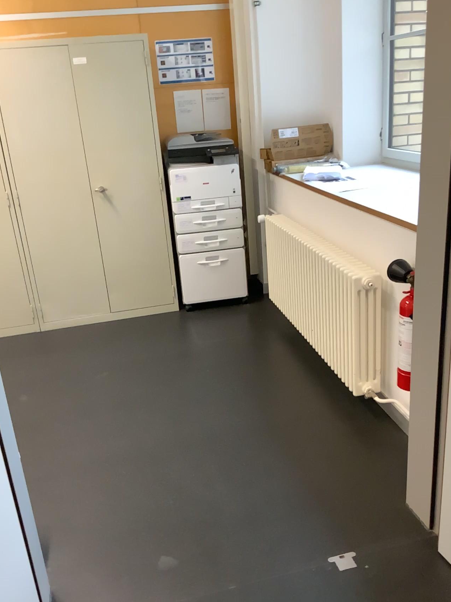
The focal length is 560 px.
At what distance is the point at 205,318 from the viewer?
4.02 m

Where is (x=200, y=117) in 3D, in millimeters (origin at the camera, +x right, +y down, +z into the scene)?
(-192, -1412, 4305)

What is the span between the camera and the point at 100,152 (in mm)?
3742

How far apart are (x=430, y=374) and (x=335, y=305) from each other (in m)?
1.02

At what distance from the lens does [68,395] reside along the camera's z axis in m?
3.11

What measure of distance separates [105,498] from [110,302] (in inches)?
79.3

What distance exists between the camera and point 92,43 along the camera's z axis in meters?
3.51

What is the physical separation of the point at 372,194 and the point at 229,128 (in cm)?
178

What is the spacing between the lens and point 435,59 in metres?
1.48

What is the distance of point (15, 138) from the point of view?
11.8 ft

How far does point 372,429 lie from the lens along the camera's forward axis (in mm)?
2572

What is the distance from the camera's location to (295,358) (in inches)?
130

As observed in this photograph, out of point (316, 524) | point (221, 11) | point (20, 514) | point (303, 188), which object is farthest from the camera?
point (221, 11)

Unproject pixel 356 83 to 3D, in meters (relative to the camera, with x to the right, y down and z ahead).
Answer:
(0.89, -1.48, 3.78)

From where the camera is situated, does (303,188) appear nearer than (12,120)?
Yes

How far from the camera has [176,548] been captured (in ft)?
6.55

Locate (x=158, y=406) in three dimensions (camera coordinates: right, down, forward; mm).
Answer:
(-351, 546, 2947)

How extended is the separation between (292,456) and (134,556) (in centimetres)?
80

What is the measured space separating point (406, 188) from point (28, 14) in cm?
282

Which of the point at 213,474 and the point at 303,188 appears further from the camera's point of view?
the point at 303,188

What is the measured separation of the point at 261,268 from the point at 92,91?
1.72m

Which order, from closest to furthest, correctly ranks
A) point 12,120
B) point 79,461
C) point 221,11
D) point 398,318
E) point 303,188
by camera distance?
point 398,318 < point 79,461 < point 303,188 < point 12,120 < point 221,11

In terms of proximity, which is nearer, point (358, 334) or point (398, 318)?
point (398, 318)
